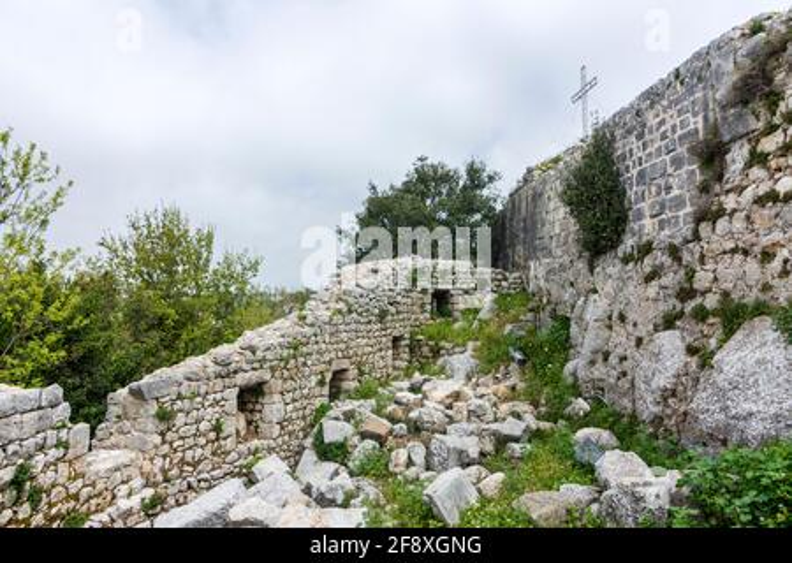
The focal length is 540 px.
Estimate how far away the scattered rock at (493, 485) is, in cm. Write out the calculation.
Edge pixels: (480, 494), (506, 476)
True span ≈ 34.7 cm
Apparent span = sqrt((506 - 480)^2 + (494 - 476)^2) = 32 px
Depth = focal length * true span / apparent span = 540 * 34.7 / 32 = 585.6 cm
